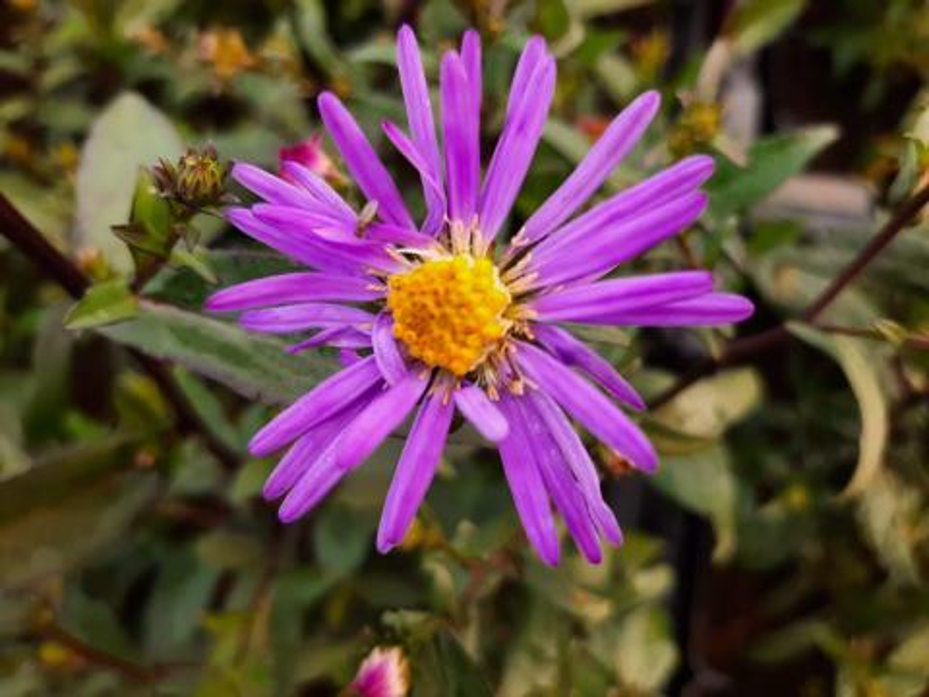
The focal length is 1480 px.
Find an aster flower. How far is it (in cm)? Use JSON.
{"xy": [467, 299], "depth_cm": 11.1}
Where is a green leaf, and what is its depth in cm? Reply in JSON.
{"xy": [221, 353], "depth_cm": 11.9}
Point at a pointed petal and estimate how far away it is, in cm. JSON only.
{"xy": [420, 126], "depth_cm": 10.7}
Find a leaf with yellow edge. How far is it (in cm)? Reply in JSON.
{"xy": [864, 397], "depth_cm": 13.4}
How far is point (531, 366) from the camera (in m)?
0.108
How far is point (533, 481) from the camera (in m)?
0.106
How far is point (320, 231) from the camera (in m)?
0.105
